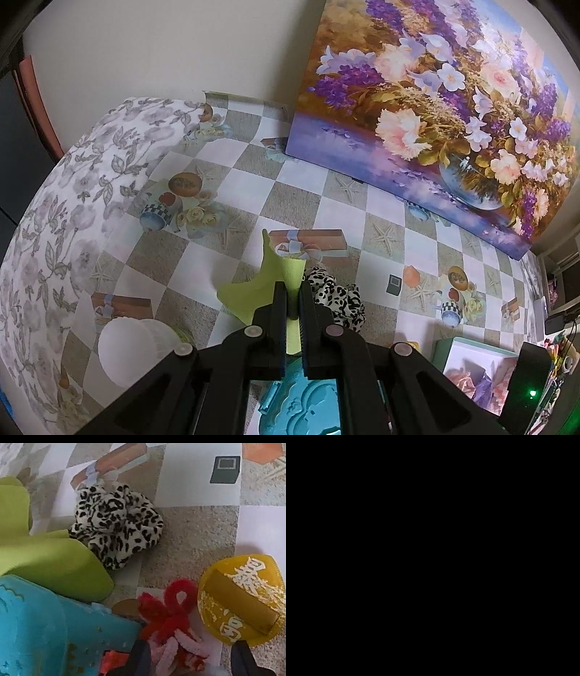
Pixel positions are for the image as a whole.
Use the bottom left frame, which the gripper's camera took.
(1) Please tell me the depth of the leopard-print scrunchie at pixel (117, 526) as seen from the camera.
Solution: roughly 16.9 centimetres
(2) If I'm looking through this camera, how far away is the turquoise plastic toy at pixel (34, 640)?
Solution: roughly 10.1 centimetres
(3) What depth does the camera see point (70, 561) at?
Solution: roughly 15.3 centimetres
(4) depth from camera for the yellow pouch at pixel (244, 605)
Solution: roughly 12.3 centimetres
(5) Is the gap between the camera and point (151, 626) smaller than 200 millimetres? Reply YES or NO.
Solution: YES
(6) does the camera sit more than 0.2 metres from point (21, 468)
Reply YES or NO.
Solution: YES
